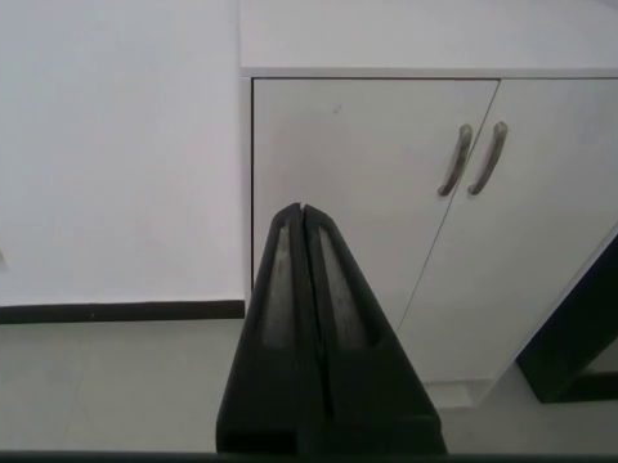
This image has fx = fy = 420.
Prompt: The point at column 374, row 88: more than 0.82 meters from the lens or not?
Response: No

Prompt: Of the point at column 14, row 32 and the point at column 108, row 319, which one is farther from the camera?
Response: Looks like the point at column 108, row 319.

Prompt: Which has the lower depth value, the point at column 57, row 266 or the point at column 12, row 121?
Response: the point at column 12, row 121

Prompt: Camera distance of the point at column 175, row 263? Report lengths in m. Round it.
Response: Looks like 0.86 meters.

